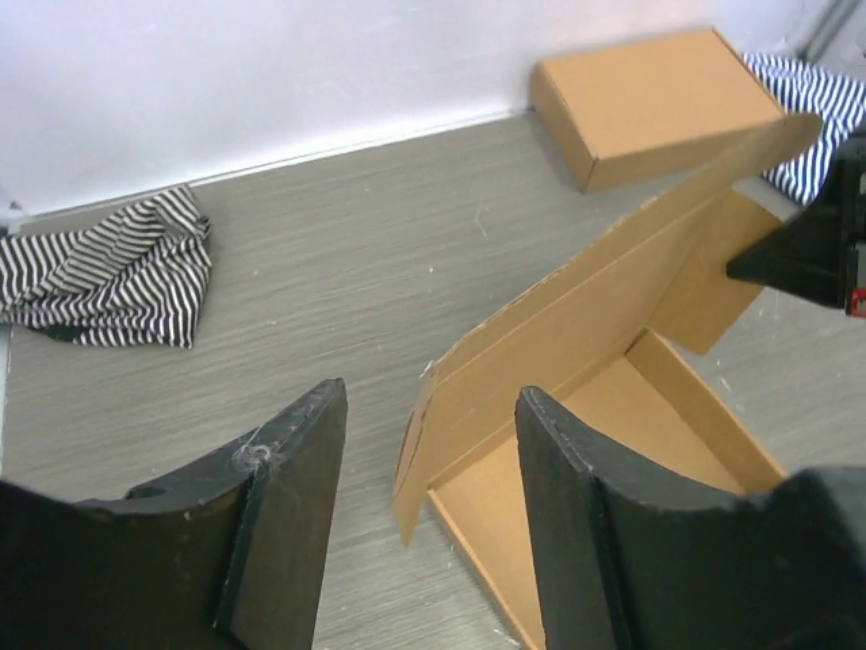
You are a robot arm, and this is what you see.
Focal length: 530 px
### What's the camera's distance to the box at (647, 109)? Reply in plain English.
The estimated depth of the box at (647, 109) from the camera is 25.5 inches.

